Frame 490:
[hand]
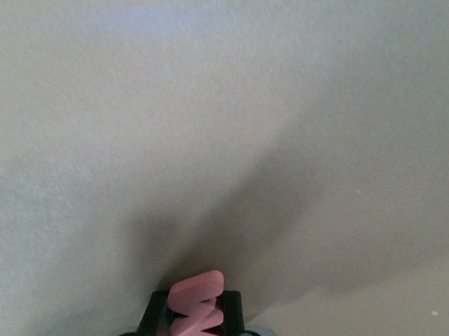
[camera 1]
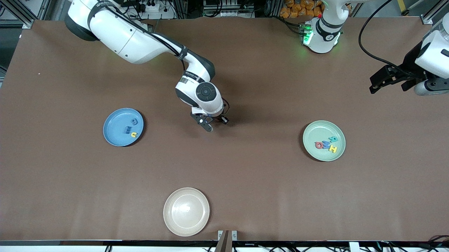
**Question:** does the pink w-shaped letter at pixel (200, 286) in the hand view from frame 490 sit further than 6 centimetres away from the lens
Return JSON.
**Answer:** {"estimate": true}

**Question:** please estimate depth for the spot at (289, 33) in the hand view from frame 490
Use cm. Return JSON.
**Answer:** {"estimate_cm": 13.4}

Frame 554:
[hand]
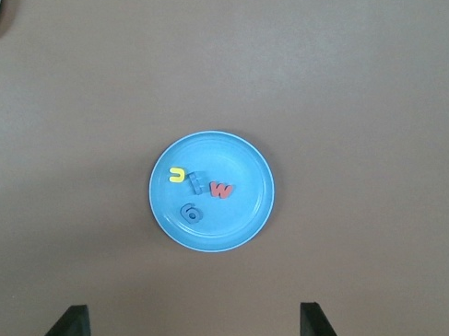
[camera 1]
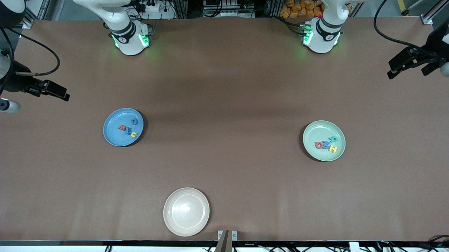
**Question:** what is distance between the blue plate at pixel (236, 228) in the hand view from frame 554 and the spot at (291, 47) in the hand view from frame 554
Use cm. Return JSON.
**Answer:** {"estimate_cm": 29.8}

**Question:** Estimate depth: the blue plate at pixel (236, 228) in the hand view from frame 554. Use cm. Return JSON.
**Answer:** {"estimate_cm": 58.9}

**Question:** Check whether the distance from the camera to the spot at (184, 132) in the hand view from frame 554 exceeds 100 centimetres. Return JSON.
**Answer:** {"estimate": false}

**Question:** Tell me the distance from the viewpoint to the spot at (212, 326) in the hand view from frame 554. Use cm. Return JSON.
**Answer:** {"estimate_cm": 63.5}

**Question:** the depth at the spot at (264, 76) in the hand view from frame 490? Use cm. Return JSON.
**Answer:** {"estimate_cm": 13.7}

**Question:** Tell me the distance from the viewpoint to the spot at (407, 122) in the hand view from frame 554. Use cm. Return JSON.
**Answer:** {"estimate_cm": 56.8}

